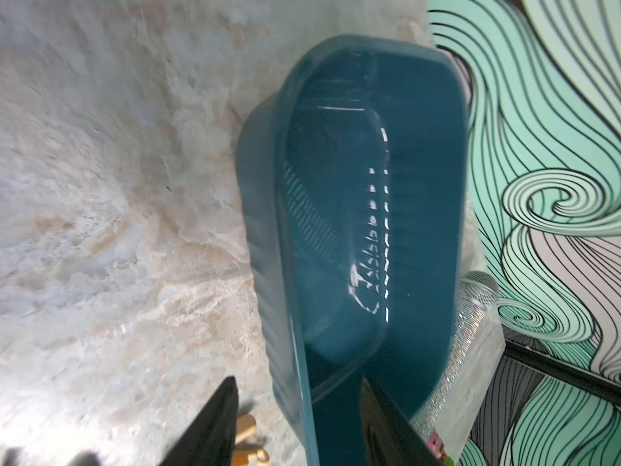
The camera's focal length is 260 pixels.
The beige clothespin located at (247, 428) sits 181 mm from the camera.
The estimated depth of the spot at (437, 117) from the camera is 181 mm.
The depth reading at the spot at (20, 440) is 110 mm.
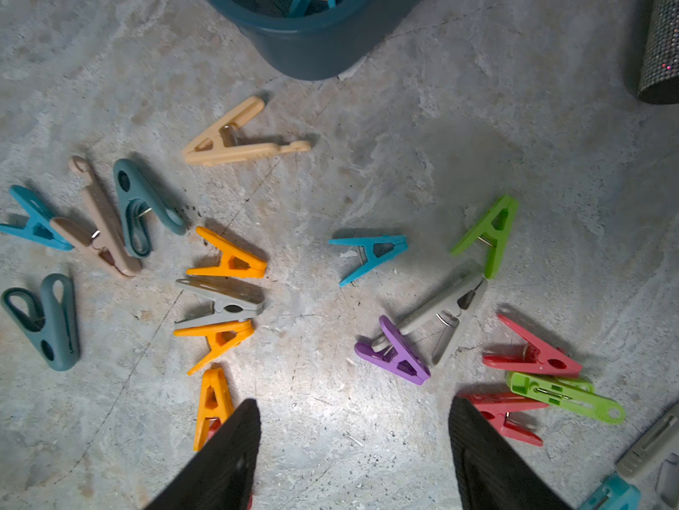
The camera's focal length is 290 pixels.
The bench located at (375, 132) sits 181 mm from the camera.
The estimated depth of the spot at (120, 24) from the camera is 183 mm.
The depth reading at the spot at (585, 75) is 174 mm.
